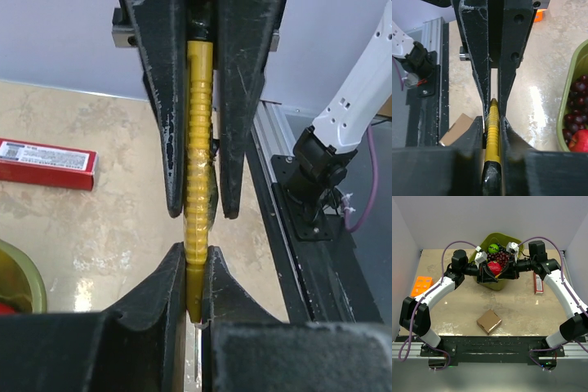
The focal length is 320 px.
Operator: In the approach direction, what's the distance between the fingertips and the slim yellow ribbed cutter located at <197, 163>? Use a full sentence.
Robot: To be level with the slim yellow ribbed cutter located at <197, 163>, the gripper must still advance 0.6 cm.
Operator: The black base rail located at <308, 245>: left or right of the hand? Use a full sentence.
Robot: For alignment with the black base rail located at <308, 245>, the direction of travel is right.
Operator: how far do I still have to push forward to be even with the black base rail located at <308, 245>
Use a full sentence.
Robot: Depth-wise, along the approach, the black base rail located at <308, 245> lies in front of the fingers by 21.7 cm.
